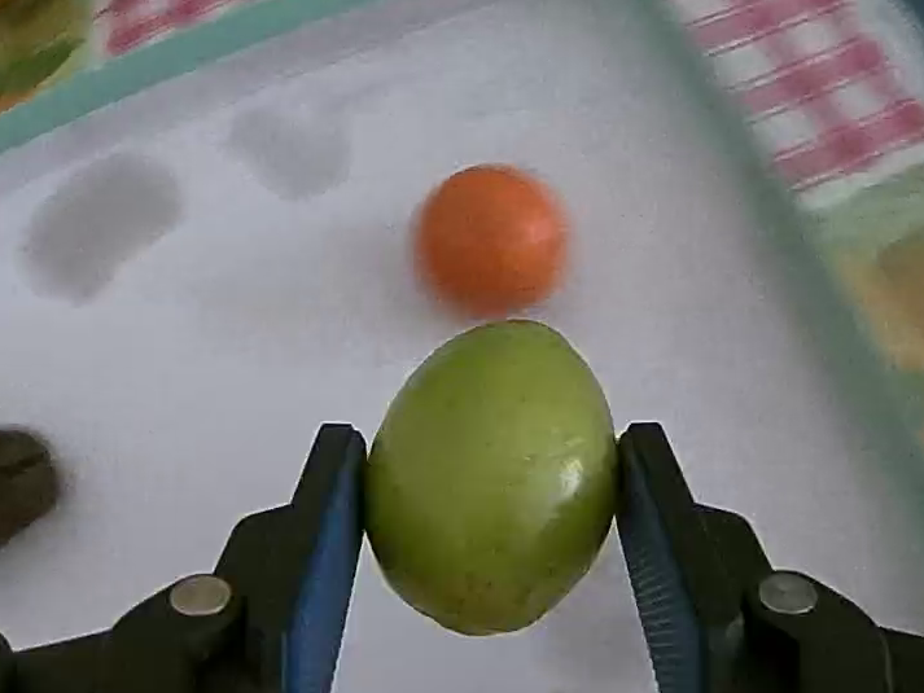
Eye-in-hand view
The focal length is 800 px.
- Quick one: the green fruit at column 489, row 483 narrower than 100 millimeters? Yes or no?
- Yes
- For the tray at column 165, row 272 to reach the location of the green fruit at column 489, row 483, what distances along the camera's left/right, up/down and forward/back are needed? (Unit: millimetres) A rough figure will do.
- 91 millimeters to the right, 22 millimeters down, 116 millimeters back
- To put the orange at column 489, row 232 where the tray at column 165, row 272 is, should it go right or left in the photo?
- Left
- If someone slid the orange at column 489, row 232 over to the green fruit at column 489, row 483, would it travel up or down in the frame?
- Down
